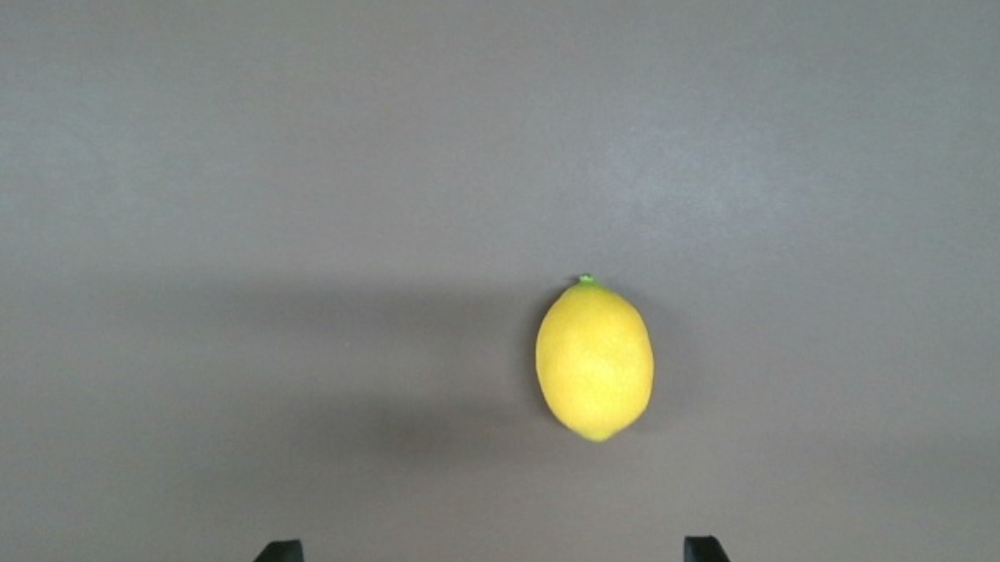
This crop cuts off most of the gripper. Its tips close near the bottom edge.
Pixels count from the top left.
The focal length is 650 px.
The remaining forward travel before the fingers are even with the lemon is 6.9 inches.
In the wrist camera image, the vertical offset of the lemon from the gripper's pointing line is 0.8 inches up.
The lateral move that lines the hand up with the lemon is 1.6 inches to the right.
